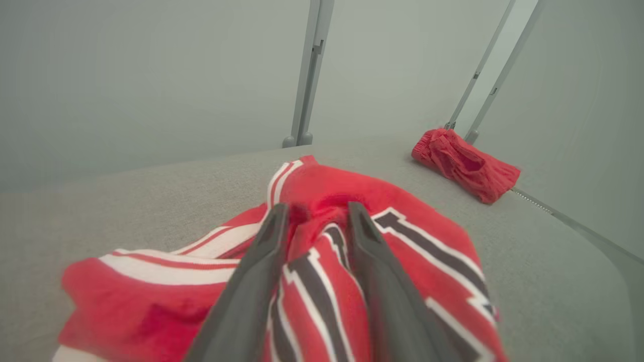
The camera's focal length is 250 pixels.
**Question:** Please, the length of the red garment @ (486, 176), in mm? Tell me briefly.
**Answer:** The maximum extent of the red garment @ (486, 176) is roughly 150 millimeters.

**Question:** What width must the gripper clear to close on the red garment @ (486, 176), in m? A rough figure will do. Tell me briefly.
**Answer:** A gripper closing on the red garment @ (486, 176) needs an opening of about 0.06 meters.

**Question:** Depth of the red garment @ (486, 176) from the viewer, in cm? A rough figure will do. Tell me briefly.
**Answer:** Along the camera's viewing axis, the red garment @ (486, 176) is 35 centimeters out.

